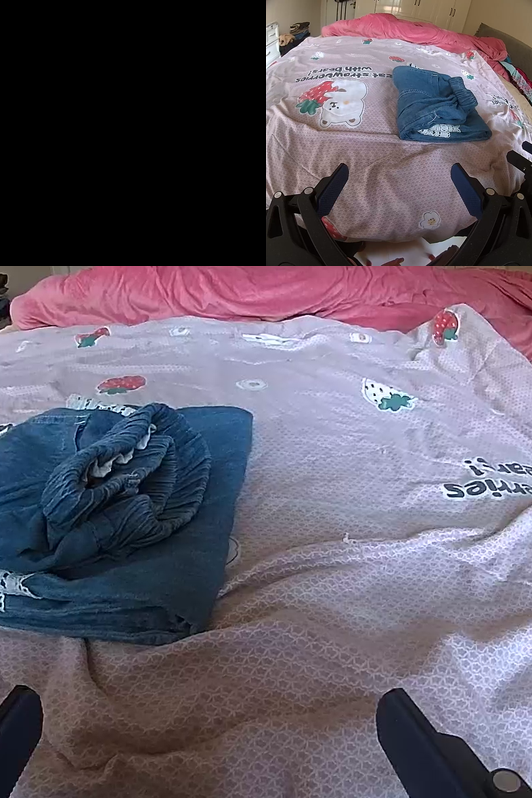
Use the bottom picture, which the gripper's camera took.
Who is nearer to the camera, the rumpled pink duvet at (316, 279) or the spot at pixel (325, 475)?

spot at pixel (325, 475)

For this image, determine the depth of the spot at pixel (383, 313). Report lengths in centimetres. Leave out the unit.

72.8

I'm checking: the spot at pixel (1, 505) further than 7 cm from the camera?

Yes.

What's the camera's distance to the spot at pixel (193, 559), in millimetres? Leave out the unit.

194

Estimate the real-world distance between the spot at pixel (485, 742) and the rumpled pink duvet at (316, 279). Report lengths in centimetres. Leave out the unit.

84.5

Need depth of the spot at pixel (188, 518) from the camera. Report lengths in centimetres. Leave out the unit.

22.1

